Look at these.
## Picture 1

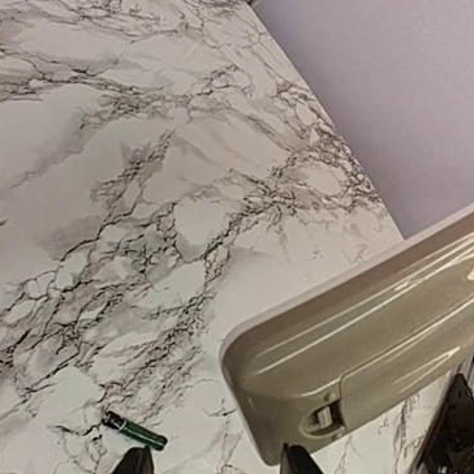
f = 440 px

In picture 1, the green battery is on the left.
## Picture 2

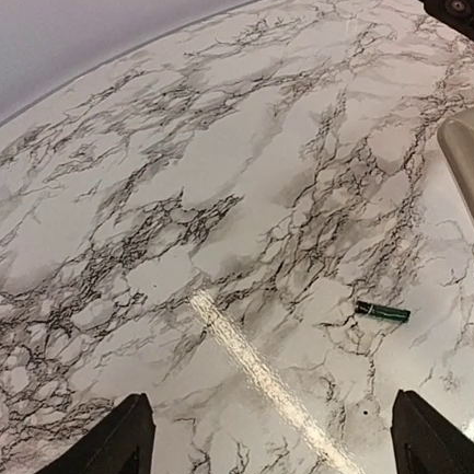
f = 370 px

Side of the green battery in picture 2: right.
